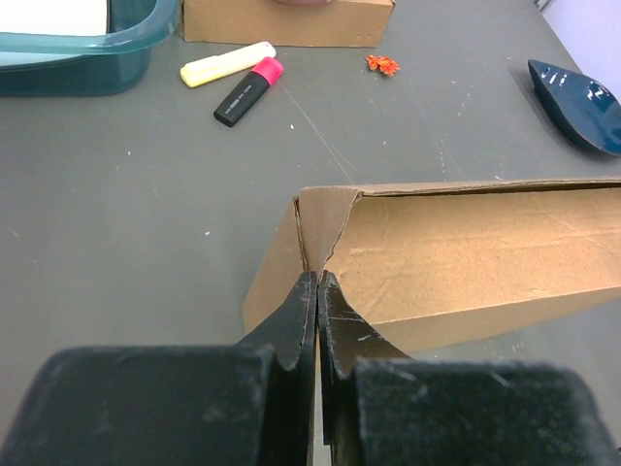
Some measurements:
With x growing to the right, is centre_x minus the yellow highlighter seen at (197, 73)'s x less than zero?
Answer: no
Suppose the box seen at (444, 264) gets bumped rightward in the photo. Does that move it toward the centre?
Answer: no
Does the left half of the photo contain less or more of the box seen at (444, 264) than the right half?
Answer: less
